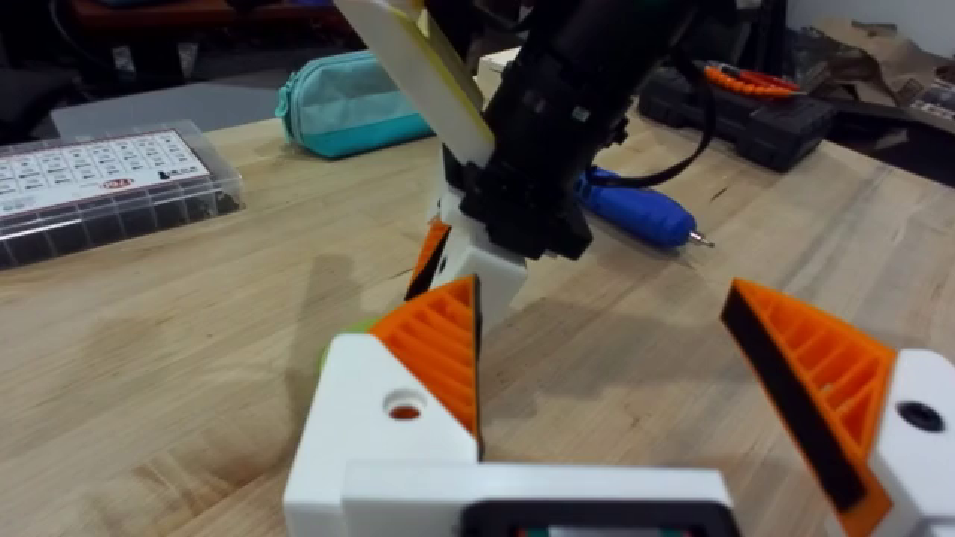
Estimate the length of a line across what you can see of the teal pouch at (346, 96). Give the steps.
Real size ≈ 9.9 cm
Endpoints: (336, 55), (360, 151)
Size in pixels = √((360 − 336)² + (151 − 55)²) = 99 px
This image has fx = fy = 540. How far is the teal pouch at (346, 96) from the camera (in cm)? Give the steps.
Distance from the camera = focal length × real size / size in pixels = 540 × 9.9 / 99 = 54.0 cm
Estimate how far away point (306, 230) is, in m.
0.48
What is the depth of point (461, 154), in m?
0.24
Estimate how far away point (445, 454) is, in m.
0.10
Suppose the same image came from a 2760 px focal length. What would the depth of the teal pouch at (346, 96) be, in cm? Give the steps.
Distance from the camera = focal length × real size / size in pixels = 2760 × 9.9 / 99 = 276.0 cm
